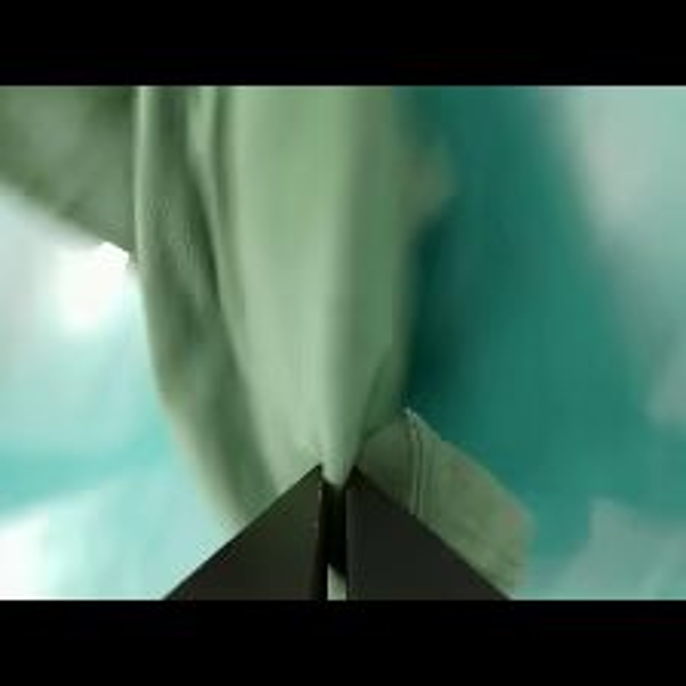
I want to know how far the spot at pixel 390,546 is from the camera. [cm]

12.6

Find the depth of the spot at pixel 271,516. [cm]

13.6

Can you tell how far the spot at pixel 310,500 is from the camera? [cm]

14.5

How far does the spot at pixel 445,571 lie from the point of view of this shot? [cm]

11.3

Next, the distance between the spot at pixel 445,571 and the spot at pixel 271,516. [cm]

3.7

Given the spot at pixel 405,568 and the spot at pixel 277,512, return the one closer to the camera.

spot at pixel 405,568

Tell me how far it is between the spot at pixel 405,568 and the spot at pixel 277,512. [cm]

3.0

